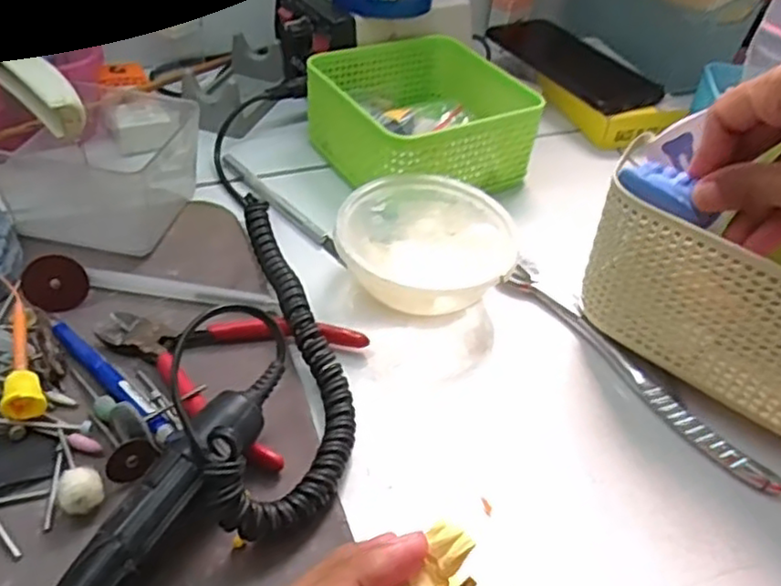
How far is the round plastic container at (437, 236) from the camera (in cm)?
40.3
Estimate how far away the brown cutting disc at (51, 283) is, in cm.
35.9
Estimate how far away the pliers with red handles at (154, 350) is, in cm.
34.9
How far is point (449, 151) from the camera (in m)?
0.466
